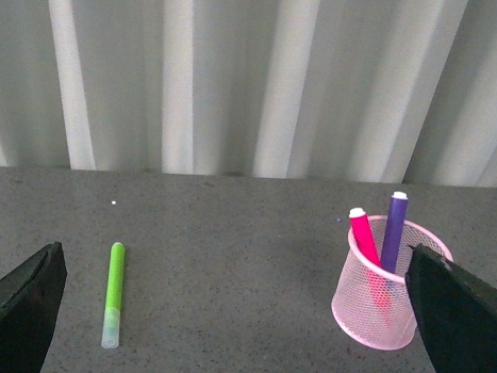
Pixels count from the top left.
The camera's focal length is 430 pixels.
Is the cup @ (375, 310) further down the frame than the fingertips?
yes
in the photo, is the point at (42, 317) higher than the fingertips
no
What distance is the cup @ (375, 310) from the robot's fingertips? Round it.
34 centimeters
